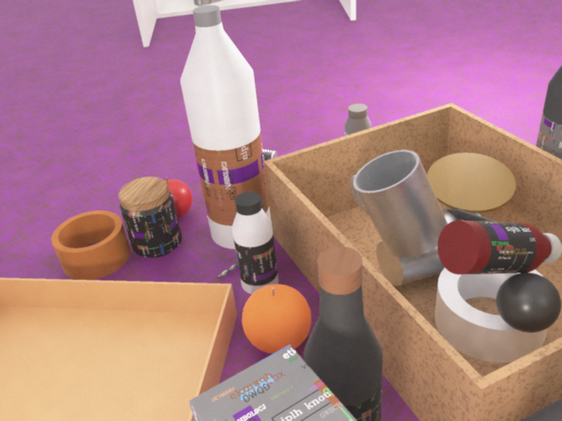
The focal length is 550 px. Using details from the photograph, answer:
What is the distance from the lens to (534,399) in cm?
45.6

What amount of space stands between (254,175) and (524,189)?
348mm

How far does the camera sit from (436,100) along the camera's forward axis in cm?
109.0

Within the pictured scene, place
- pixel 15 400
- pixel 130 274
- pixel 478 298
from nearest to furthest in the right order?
pixel 15 400 → pixel 478 298 → pixel 130 274

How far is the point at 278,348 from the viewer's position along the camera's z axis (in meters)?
0.571

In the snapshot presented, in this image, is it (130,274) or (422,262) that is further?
(130,274)

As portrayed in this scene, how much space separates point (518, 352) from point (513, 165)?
265 millimetres

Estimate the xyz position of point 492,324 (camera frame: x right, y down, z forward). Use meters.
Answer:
(0.208, 0.113, 0.544)

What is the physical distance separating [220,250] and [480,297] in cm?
34.0

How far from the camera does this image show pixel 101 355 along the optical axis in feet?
2.031

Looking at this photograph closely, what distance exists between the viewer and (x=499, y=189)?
2.179 ft

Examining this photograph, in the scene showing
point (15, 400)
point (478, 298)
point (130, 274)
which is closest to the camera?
point (15, 400)

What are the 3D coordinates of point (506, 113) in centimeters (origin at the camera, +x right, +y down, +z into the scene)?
(41.8, -18.0, 101.9)

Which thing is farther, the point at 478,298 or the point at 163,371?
the point at 478,298

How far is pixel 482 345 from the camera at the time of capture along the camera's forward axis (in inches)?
21.92

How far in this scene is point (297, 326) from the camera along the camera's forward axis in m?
0.568

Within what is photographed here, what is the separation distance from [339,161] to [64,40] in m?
1.244

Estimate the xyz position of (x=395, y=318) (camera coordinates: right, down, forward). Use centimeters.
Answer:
(10.4, 9.8, 50.0)

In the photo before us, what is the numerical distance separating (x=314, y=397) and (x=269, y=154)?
0.621 metres

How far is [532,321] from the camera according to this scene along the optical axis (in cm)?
50.2

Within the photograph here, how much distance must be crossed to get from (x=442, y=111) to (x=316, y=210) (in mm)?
300

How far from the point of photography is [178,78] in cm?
131.5
